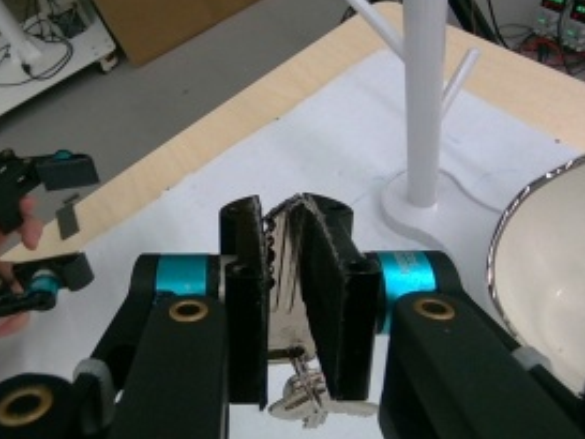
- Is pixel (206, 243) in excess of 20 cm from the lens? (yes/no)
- Yes.
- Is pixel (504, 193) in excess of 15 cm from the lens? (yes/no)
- Yes.
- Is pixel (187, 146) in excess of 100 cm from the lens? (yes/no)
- No.
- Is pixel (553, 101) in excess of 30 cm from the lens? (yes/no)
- Yes.
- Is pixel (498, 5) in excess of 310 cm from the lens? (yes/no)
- No.
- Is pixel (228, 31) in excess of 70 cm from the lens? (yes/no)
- Yes.
